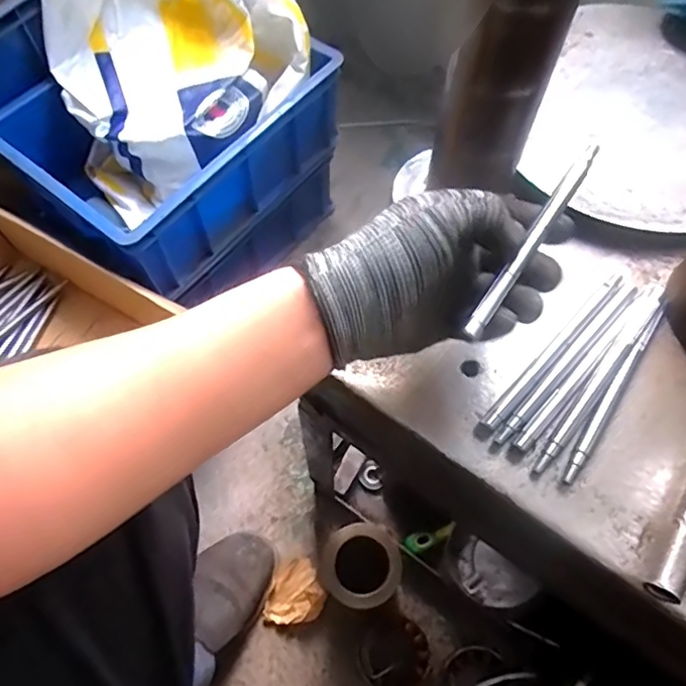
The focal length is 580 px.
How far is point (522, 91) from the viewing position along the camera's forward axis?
13.90 inches

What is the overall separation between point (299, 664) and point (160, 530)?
442 millimetres

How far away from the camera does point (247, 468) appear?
0.823 m

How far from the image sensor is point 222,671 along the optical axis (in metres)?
0.711

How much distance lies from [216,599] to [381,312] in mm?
519

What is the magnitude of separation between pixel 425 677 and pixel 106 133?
31.13 inches

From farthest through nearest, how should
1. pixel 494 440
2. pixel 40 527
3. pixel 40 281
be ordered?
pixel 40 281, pixel 494 440, pixel 40 527

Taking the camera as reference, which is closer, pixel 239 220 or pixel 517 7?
pixel 517 7

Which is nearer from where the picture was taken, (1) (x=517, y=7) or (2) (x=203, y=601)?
(1) (x=517, y=7)

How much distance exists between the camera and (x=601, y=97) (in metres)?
0.502

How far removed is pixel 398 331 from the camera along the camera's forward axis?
1.082ft

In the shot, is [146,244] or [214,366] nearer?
[214,366]

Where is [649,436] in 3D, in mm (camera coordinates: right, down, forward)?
(208, 63, 397)

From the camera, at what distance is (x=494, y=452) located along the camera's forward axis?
0.391m

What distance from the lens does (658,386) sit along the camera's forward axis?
0.410 m

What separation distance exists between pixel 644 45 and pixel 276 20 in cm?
44.4

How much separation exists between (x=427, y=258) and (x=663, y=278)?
244 millimetres

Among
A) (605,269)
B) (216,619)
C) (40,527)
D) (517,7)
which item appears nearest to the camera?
(40,527)

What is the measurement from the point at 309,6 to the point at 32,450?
107.0cm

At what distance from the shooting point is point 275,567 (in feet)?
2.463

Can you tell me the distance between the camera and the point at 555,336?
417 mm

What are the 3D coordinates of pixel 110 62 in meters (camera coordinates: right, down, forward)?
(-0.311, -0.375, 0.780)

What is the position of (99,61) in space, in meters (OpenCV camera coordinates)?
(-0.322, -0.373, 0.771)
